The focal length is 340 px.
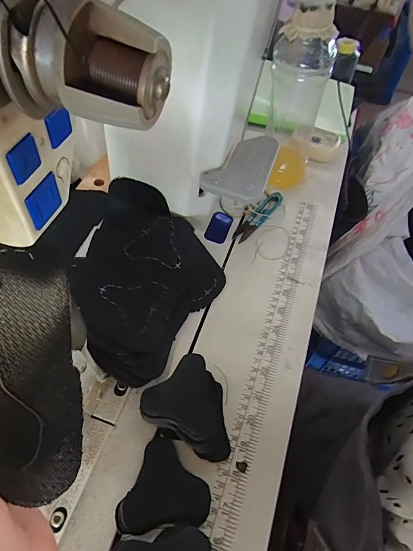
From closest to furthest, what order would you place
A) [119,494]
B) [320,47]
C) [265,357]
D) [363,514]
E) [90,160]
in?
[363,514] → [119,494] → [265,357] → [320,47] → [90,160]

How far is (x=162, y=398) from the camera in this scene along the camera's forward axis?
0.995ft

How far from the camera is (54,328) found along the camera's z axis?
0.17 m

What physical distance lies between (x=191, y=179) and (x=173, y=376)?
0.22 metres

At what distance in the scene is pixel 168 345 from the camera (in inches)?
13.49

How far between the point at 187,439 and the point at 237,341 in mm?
119

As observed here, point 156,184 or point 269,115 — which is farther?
point 269,115

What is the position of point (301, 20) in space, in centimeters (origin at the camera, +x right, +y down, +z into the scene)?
(9.9, -26.6, 35.8)

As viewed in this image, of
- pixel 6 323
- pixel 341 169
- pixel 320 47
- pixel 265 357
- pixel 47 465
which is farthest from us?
pixel 341 169

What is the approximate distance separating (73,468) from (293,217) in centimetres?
41.7

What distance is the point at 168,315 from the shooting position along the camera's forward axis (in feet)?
1.20

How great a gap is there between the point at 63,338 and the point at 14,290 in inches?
1.48

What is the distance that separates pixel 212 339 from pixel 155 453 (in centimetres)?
12.7

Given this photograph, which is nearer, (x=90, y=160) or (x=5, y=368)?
(x=5, y=368)

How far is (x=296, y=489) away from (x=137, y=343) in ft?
0.82

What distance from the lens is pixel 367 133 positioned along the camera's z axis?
89.9cm

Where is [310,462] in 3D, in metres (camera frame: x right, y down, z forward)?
(0.123, 0.223, 0.396)

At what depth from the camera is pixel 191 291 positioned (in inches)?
15.50

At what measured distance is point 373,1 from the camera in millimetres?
1589

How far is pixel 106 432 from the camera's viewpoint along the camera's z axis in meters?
0.30

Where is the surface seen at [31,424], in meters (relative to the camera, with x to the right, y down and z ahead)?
(-0.078, 0.066, 0.147)

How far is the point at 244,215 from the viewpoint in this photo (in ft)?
1.58
